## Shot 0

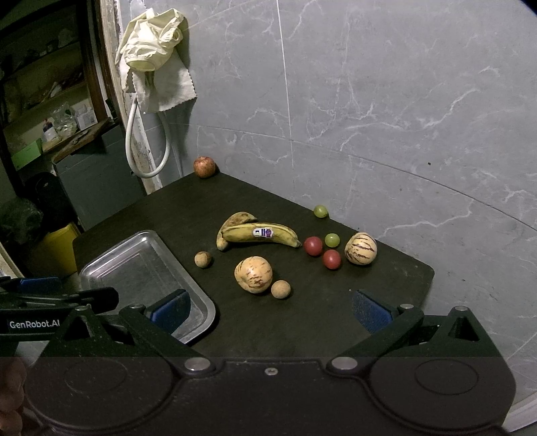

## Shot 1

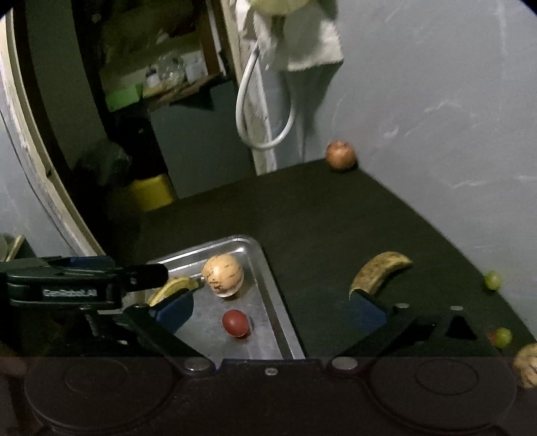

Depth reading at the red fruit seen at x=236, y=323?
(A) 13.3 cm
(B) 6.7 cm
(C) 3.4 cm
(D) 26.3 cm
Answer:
D
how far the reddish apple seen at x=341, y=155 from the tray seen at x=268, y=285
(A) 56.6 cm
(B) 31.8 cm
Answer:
B
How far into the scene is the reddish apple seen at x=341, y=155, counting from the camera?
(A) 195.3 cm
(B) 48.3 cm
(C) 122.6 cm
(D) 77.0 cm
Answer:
B
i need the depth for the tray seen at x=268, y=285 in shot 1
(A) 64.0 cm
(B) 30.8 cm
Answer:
B
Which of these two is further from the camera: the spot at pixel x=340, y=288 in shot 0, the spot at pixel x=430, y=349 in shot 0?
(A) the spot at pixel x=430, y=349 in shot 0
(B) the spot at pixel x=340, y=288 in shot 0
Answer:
B
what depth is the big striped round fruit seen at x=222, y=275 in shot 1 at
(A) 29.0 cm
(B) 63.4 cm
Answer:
A
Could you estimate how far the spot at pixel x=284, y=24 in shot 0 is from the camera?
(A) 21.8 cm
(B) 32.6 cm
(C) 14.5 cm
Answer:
B
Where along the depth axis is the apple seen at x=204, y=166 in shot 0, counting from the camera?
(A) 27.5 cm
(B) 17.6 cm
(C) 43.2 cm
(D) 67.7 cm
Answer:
D
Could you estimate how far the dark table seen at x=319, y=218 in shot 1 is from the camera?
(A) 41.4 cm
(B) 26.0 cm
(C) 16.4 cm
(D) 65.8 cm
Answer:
A
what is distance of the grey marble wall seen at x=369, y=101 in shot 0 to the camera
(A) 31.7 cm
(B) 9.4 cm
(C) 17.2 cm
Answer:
A
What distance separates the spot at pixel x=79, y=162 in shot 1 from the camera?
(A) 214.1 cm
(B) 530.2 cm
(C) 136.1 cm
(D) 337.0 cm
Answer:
C
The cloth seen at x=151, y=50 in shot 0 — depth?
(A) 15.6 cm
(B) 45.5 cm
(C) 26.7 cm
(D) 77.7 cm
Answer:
B
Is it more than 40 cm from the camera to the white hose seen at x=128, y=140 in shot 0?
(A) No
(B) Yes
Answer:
B
